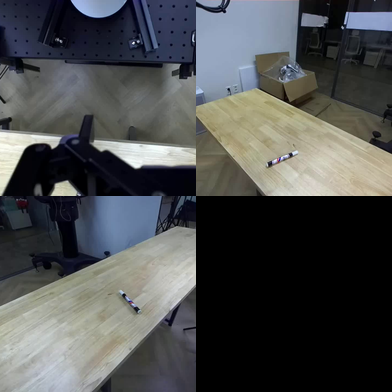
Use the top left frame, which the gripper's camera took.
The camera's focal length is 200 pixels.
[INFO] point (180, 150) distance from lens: 56.1 centimeters
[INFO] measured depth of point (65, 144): 11.5 centimeters
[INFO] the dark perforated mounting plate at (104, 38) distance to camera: 56.9 centimeters
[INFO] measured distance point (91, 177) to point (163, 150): 52.2 centimeters
